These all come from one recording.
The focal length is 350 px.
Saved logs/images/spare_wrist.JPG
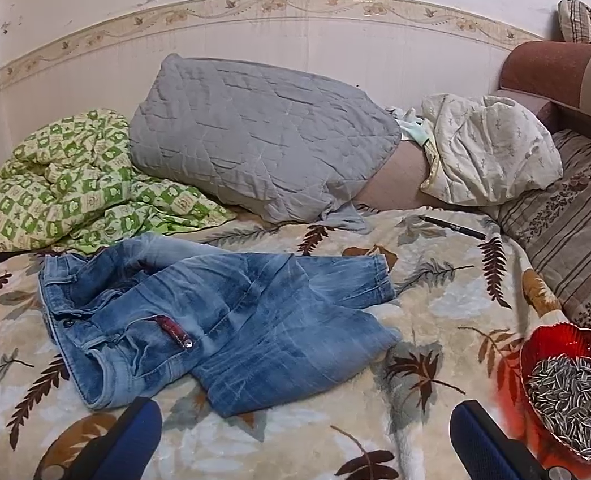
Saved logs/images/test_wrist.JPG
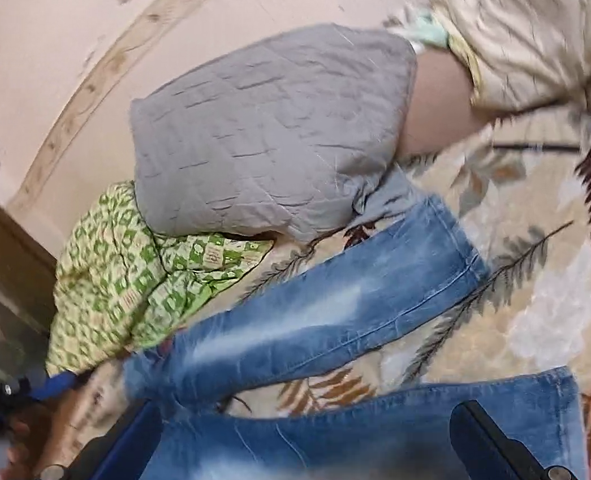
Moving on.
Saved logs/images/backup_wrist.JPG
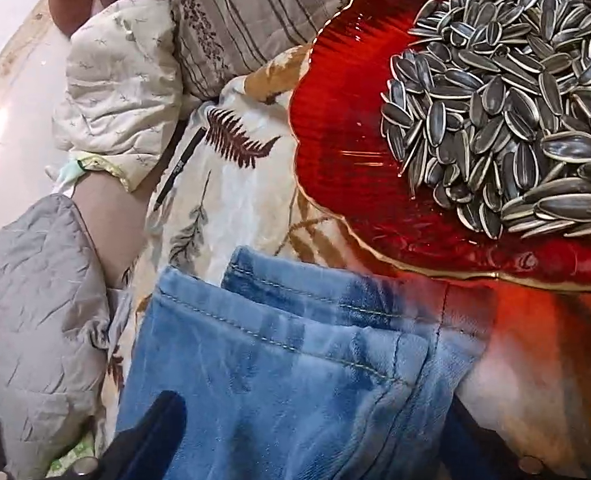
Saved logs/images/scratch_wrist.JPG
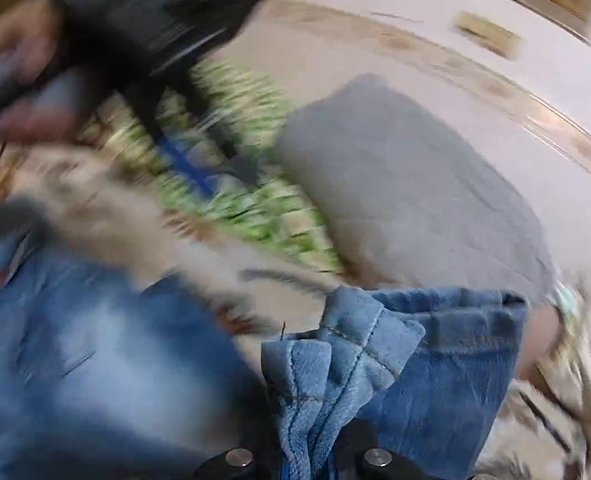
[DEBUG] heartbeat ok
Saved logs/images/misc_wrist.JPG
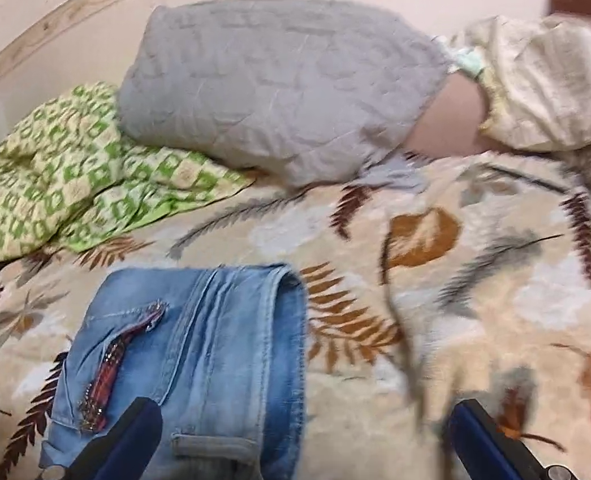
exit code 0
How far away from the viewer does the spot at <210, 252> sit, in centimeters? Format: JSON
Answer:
{"result_cm": 44.3}
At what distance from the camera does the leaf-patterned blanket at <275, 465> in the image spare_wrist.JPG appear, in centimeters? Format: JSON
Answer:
{"result_cm": 25.3}
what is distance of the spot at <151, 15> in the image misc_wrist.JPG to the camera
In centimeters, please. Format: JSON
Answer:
{"result_cm": 65.0}
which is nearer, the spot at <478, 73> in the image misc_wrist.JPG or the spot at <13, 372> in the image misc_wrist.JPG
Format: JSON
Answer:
{"result": "spot at <13, 372> in the image misc_wrist.JPG"}
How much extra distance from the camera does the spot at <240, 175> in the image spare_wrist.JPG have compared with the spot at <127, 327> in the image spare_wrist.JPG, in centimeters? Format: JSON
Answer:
{"result_cm": 29.2}
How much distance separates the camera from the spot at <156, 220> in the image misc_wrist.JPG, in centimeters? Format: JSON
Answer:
{"result_cm": 54.6}
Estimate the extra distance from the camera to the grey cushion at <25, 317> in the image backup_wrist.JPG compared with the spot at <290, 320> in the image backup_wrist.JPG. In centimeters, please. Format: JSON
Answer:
{"result_cm": 27.5}
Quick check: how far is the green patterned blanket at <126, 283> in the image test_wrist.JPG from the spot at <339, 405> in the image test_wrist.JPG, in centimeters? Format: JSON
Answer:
{"result_cm": 51.6}
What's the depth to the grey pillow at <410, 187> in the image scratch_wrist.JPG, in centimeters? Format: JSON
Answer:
{"result_cm": 56.7}
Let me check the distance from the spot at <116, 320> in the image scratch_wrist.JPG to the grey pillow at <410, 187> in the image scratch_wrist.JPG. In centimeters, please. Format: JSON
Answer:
{"result_cm": 49.8}
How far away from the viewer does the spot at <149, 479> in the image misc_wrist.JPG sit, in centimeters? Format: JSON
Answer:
{"result_cm": 15.4}
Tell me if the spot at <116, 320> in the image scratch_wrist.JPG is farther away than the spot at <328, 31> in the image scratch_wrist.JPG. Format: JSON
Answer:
{"result": false}
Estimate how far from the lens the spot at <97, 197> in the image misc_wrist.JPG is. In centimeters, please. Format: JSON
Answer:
{"result_cm": 53.8}
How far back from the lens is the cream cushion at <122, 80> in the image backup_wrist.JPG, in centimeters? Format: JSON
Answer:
{"result_cm": 50.5}
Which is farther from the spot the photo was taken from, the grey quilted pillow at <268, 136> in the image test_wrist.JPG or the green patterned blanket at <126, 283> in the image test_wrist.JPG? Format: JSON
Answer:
{"result": "green patterned blanket"}
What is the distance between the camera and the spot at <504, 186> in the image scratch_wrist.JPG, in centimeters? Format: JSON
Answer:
{"result_cm": 56.7}
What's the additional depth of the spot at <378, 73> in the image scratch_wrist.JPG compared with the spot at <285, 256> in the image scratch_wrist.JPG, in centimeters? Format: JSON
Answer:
{"result_cm": 33.1}
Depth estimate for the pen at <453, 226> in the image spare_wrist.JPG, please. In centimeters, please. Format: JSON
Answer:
{"result_cm": 70.1}
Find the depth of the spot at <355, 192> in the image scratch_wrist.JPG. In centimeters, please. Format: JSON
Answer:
{"result_cm": 56.8}
